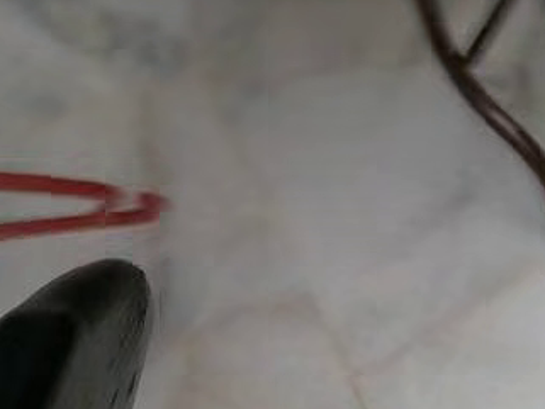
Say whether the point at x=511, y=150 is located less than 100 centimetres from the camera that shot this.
yes
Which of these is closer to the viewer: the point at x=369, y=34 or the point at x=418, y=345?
the point at x=418, y=345
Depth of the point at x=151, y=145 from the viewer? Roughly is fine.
80 centimetres
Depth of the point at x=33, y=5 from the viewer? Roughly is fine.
86 centimetres
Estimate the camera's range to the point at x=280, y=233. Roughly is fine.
76 centimetres
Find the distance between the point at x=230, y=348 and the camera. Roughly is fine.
70 centimetres
